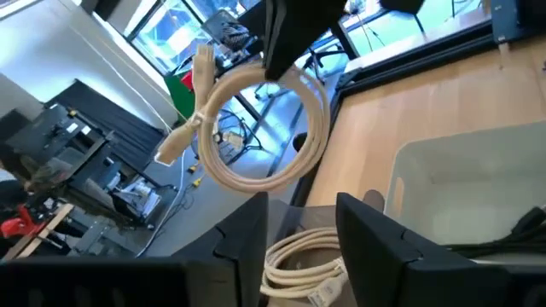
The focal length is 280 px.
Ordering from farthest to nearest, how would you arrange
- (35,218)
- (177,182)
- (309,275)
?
1. (177,182)
2. (35,218)
3. (309,275)

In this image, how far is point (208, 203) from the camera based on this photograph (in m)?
2.644

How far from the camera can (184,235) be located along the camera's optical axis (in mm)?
2512

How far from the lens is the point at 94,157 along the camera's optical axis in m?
2.768

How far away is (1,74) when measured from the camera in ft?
11.108

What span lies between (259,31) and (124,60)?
3218 mm

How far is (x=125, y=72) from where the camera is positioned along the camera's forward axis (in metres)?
4.377

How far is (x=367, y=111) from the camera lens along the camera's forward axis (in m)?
0.586

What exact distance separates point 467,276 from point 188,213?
289.5cm

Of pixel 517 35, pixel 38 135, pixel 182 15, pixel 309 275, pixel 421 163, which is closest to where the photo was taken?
pixel 309 275

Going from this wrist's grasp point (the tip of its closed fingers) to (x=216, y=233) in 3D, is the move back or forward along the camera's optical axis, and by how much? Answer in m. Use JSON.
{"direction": "back", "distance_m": 0.039}

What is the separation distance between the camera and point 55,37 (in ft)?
12.412

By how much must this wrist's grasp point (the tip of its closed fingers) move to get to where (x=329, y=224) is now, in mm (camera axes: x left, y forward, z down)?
(-74, 321, 88)

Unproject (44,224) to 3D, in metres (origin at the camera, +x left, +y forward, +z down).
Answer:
(1.869, 2.210, 0.555)

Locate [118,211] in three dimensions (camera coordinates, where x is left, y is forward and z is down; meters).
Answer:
(1.739, 3.027, 0.615)

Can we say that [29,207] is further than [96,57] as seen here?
No

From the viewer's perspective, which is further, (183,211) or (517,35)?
(183,211)

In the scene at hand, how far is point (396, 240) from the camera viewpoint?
6.8 centimetres

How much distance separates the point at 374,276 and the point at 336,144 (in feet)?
1.682

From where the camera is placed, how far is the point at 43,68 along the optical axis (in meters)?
3.706

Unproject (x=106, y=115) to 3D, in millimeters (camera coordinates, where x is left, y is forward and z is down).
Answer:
(2680, 4333, -644)

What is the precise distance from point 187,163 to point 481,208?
3645mm

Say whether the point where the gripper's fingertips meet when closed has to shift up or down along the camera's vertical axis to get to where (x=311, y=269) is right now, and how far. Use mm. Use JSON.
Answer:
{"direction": "down", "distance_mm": 107}

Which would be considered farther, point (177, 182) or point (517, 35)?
point (177, 182)

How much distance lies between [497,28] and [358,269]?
1.908 feet

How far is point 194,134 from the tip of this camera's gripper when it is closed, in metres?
0.172

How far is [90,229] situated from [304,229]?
110.29 inches
